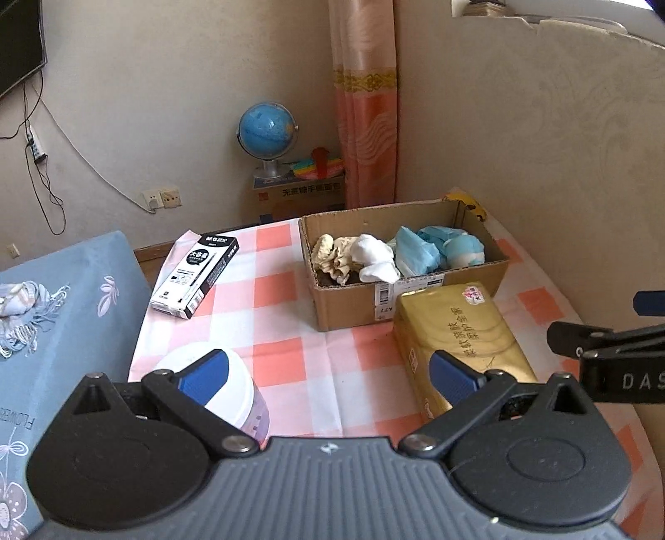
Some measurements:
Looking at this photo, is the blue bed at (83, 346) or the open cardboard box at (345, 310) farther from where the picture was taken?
blue bed
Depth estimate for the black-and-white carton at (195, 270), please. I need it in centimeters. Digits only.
40.7
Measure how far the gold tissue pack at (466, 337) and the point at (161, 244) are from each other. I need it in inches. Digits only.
57.4
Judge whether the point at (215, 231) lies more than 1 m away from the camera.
Yes
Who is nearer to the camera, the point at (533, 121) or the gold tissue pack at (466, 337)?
gold tissue pack at (466, 337)
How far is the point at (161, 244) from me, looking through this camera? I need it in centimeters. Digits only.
134.7
